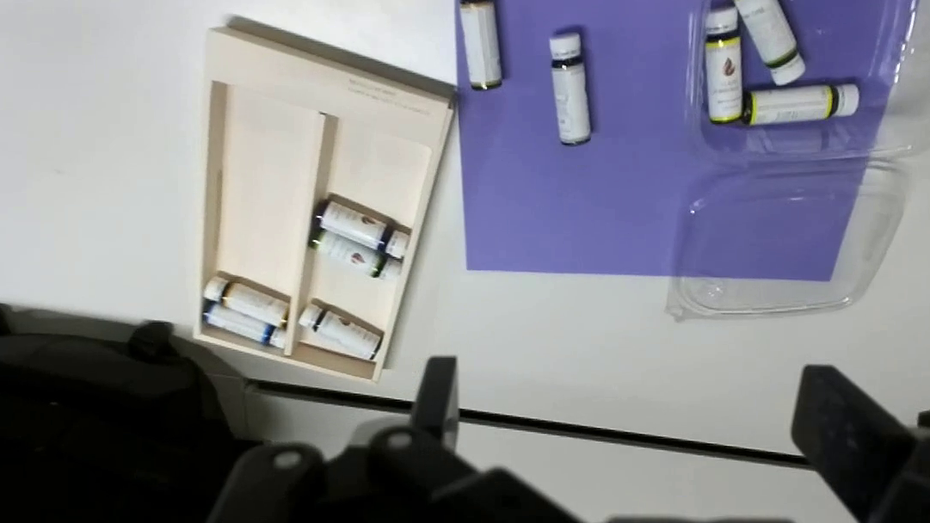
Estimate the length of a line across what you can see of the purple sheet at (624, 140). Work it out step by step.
Real size ~ 32.4 cm
Edge pixels: (461, 140), (872, 140)
Size in pixels = 872 - 461 = 411 px
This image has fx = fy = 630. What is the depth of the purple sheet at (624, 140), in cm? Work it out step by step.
Depth = focal length * real size / size in pixels = 630 * 32.4 / 411 = 49.7 cm
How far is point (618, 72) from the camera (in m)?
0.476
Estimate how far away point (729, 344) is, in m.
0.605
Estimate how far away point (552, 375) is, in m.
0.636
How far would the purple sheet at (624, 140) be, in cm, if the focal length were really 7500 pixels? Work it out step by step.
Depth = focal length * real size / size in pixels = 7500 * 32.4 / 411 = 591.2 cm
